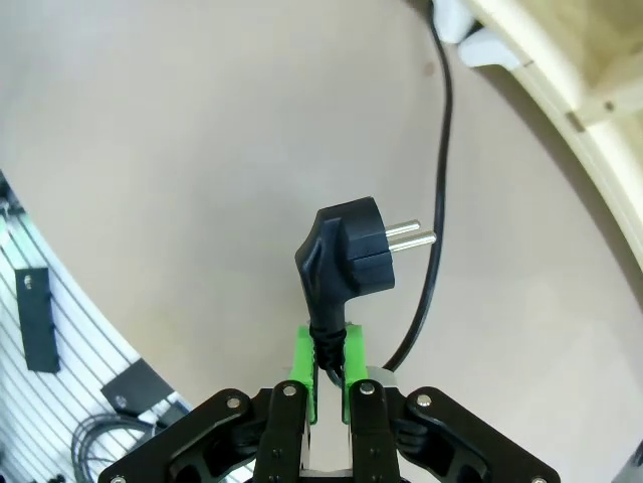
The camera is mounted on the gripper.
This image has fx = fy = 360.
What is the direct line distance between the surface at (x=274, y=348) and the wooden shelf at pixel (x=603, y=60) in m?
Around 0.405 m, point to point.
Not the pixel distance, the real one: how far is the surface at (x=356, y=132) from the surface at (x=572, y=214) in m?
roughly 0.234 m
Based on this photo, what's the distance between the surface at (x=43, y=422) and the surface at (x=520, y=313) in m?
approx 0.660 m
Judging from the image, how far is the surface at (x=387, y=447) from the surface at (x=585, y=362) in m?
~0.367 m
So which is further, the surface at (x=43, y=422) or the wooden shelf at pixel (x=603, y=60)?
That's the surface at (x=43, y=422).
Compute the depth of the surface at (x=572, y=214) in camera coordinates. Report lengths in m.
Roughly 0.306 m from the viewpoint.
